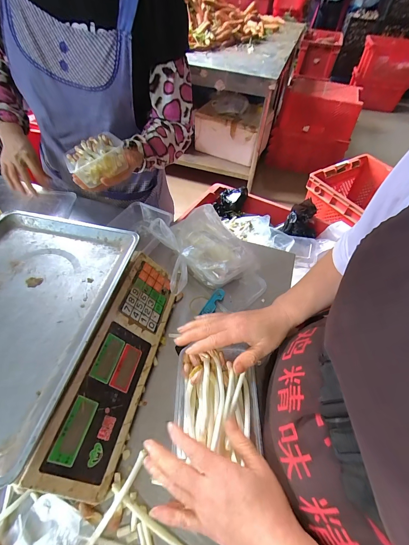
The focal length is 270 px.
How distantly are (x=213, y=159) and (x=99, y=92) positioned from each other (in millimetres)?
1567

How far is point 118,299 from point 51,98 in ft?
1.696

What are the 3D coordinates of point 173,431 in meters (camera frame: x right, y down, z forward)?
(-0.035, 0.184, 0.305)

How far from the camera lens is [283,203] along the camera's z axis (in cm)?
202.9

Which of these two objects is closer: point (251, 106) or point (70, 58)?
point (70, 58)

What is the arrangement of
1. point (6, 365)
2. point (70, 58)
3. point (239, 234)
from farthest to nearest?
point (239, 234), point (70, 58), point (6, 365)

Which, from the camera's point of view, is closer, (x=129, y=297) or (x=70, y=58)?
(x=129, y=297)

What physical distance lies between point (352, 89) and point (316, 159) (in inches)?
19.98

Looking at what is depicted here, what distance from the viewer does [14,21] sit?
20.28 inches

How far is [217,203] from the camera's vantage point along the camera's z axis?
3.700ft

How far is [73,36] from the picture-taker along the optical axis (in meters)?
0.550

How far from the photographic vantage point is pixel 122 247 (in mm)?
451

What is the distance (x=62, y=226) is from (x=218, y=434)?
1.359ft

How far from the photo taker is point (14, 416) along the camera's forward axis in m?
0.284

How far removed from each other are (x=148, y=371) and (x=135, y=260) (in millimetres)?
186

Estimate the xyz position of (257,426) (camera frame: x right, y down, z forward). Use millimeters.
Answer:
(69, 201, 345)

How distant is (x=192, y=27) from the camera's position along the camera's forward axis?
67.08 inches

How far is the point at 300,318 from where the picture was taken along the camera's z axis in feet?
1.241

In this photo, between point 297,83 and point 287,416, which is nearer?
point 287,416

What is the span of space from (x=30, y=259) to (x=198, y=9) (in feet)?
7.039

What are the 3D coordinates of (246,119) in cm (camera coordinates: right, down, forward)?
(30.6, -110.5, 193.0)

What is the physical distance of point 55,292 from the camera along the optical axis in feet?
1.272

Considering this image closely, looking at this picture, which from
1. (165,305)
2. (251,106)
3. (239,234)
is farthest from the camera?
(251,106)
